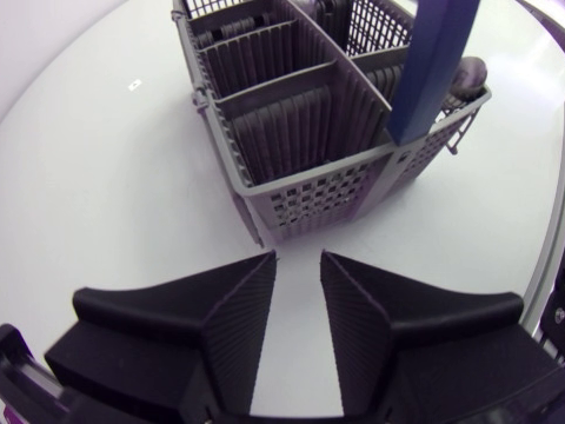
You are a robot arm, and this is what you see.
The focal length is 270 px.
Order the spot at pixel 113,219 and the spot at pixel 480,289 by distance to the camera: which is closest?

spot at pixel 480,289

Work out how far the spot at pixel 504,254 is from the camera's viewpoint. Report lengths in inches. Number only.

7.4

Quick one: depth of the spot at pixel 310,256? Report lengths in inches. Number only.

8.1

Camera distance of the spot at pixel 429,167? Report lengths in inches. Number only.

8.7

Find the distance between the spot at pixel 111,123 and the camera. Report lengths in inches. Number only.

10.6

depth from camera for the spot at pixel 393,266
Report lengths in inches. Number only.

7.8

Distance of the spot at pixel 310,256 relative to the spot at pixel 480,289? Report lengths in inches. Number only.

6.3

